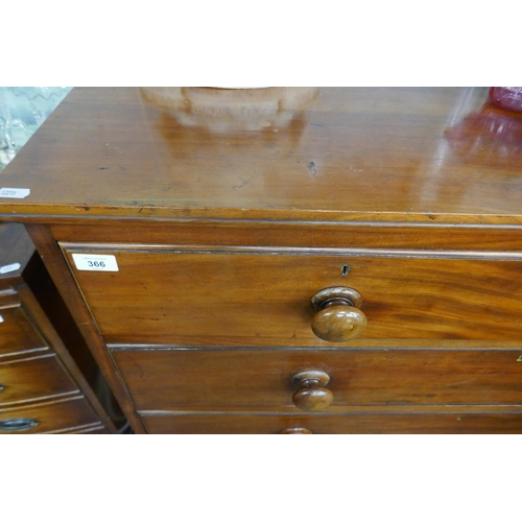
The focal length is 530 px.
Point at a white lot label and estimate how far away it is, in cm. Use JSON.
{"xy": [95, 262], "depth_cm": 56.4}
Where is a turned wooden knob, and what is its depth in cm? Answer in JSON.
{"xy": [338, 314], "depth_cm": 55.2}
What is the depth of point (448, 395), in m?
0.736
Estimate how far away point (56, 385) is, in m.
0.815
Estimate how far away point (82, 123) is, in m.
0.625
